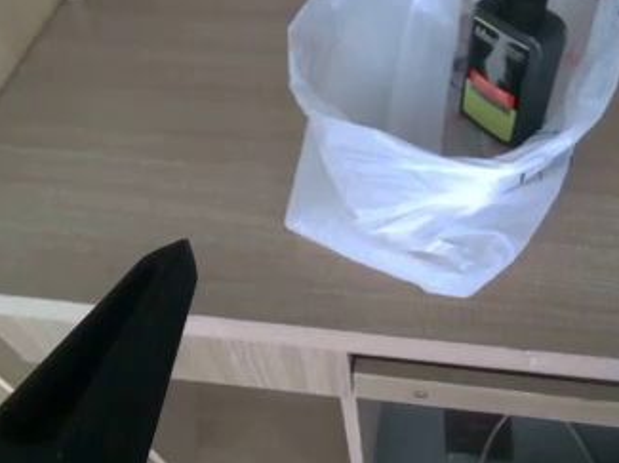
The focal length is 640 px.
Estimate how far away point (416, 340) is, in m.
0.390
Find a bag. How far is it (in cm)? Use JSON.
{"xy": [416, 197], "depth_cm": 34.9}
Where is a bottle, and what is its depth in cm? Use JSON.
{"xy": [509, 54], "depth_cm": 41.7}
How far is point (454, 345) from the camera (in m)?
0.390
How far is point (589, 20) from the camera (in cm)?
48.4
